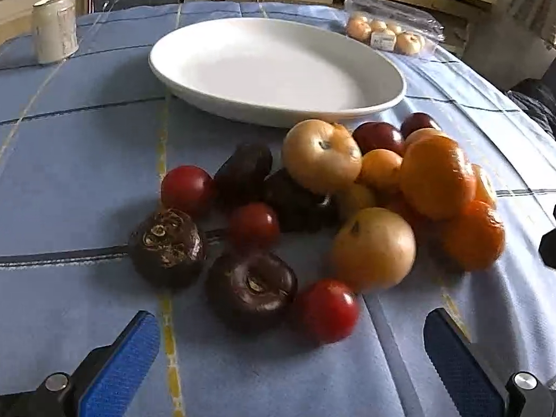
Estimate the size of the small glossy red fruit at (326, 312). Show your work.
Actual span ≈ 3.0 cm
Opposite edges: (304, 336), (349, 288)
Span in pixels = √((349 - 304)² + (336 - 288)²) = 66 px
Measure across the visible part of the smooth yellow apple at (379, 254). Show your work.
Actual span ≈ 4.1 cm
Opposite edges: (340, 227), (407, 274)
Span in pixels = √((407 - 340)² + (274 - 227)²) = 82 px
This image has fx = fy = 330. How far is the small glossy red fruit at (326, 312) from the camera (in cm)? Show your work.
Depth = focal length × actual span / span in pixels = 330 × 3.0 / 66 = 15.0 cm
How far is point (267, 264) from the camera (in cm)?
15.4
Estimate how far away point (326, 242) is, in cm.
19.5
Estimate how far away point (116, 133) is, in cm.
23.1
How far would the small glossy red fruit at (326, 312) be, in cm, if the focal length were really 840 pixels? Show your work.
Depth = focal length × actual span / span in pixels = 840 × 3.0 / 66 = 38.2 cm
